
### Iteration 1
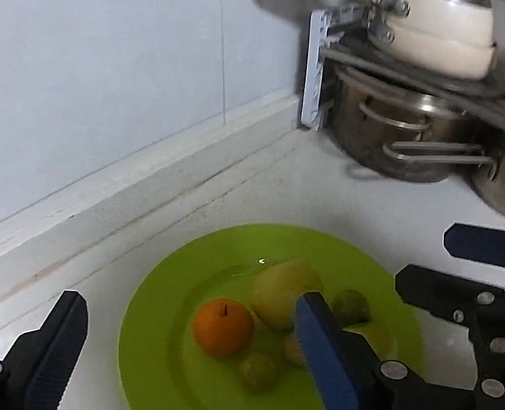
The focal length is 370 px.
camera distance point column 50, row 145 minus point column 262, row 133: -0.19 metres
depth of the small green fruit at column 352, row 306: 0.24 metres
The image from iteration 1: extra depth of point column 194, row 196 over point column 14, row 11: 0.20 metres

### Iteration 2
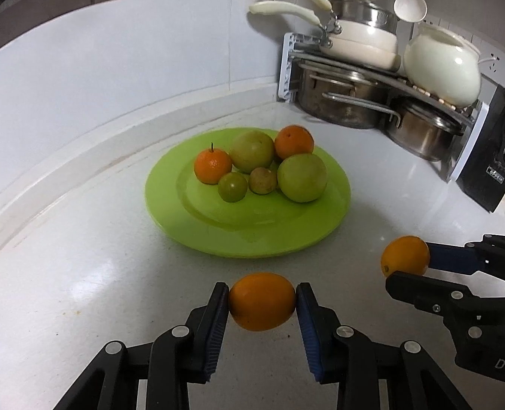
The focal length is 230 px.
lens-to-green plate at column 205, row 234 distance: 0.19 metres
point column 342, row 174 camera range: 0.25 metres
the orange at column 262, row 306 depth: 0.10 metres
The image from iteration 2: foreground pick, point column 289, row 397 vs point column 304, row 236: point column 289, row 397
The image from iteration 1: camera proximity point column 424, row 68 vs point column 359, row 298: point column 359, row 298
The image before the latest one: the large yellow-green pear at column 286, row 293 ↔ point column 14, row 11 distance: 0.26 metres
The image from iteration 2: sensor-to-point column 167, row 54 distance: 0.28 metres
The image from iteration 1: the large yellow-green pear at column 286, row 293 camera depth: 0.24 metres
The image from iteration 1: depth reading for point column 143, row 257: 0.31 metres
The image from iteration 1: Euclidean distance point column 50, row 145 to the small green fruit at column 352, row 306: 0.26 metres
